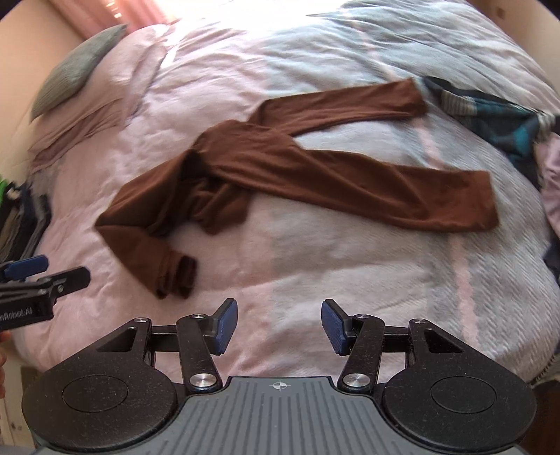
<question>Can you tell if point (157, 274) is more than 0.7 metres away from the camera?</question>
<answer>No</answer>
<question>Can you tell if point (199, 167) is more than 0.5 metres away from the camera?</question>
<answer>No</answer>
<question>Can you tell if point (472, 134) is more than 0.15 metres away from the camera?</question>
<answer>Yes</answer>
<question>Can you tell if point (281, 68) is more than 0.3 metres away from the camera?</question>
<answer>Yes</answer>
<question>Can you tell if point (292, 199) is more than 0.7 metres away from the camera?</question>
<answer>No</answer>
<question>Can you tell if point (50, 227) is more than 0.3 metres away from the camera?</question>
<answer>Yes</answer>
